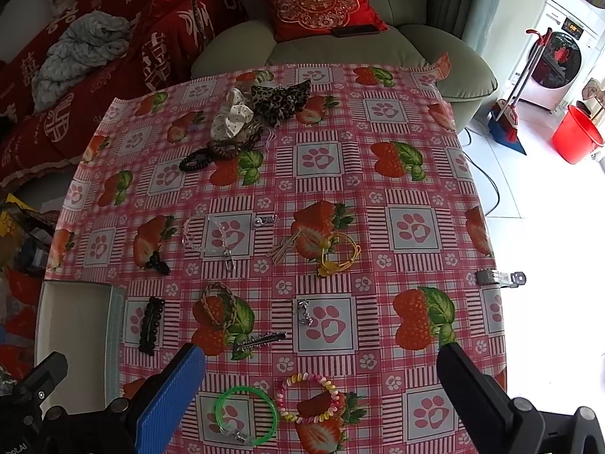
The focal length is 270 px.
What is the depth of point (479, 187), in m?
1.036
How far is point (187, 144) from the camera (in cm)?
41.2
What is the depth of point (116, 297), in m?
0.304
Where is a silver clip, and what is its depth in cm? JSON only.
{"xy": [303, 314], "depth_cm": 31.9}
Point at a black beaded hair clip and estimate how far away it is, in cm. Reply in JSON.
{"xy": [154, 309], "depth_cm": 31.5}
